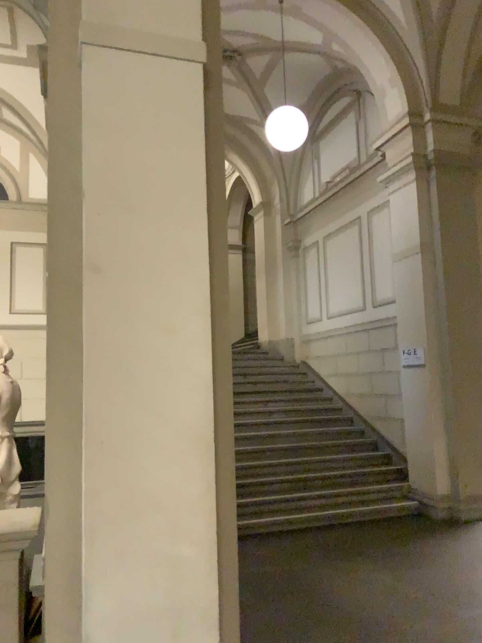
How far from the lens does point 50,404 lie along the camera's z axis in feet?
7.61

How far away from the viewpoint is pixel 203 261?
7.87ft

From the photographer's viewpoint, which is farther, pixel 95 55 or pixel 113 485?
pixel 95 55

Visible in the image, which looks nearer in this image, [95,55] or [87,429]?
[87,429]

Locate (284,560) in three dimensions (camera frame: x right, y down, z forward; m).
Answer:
(0.36, 2.10, 4.65)

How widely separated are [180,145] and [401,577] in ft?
11.8

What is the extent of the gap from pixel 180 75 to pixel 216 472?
1.83 metres

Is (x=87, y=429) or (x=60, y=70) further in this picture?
(x=60, y=70)

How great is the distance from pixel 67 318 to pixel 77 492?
2.45 ft

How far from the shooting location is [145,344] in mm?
2299

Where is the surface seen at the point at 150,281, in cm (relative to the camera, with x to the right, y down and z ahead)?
(-40, -17, 234)

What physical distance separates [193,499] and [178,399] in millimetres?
429

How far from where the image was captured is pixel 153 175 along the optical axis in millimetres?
2389

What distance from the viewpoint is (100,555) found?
2.13 meters

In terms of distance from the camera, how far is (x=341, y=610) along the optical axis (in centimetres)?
368

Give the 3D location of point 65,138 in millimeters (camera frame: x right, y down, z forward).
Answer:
(-807, -828, 2432)

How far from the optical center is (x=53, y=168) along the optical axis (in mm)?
2463

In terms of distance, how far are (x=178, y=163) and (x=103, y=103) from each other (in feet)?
1.36

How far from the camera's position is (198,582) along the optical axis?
2.24 m

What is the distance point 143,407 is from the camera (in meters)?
2.26

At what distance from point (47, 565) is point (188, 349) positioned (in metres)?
1.07
